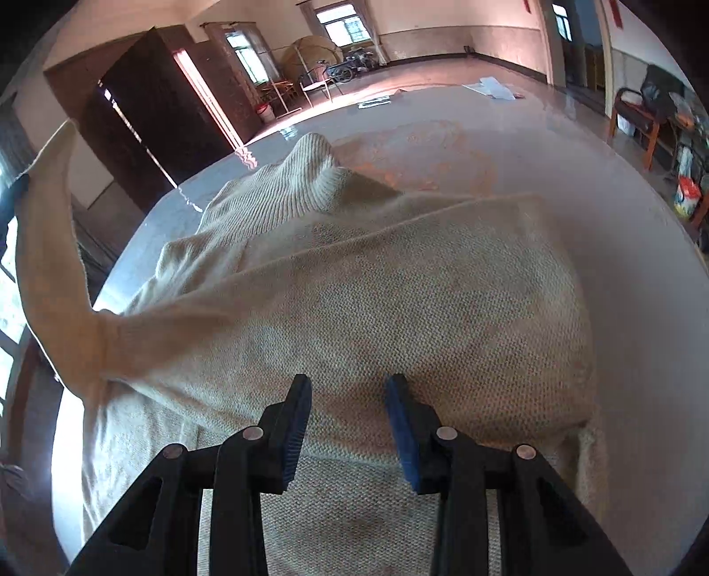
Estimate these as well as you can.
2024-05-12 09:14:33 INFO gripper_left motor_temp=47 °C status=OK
<question>Along the viewing direction, how far away is the cream knit sweater @ 377,288? Give it in inches.</question>
<answer>About 6 inches</answer>
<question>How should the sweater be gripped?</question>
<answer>Gently, without snagging the knit.</answer>
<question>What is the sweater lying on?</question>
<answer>The sweater is lying on a large table.</answer>
<question>So how far away from us is the surface at 448,250 in this picture? Give it in inches.</question>
<answer>About 6 inches</answer>
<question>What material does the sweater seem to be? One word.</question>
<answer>Wool</answer>
<question>What's the camera's distance to the spot @ 154,115? Give it in inches.</question>
<answer>About 72 inches</answer>
<question>In the actual world, the cream knit sweater @ 377,288 is how far from the spot @ 154,115? Give it in inches.</question>
<answer>About 135 inches</answer>
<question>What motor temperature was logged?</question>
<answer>47 °C</answer>
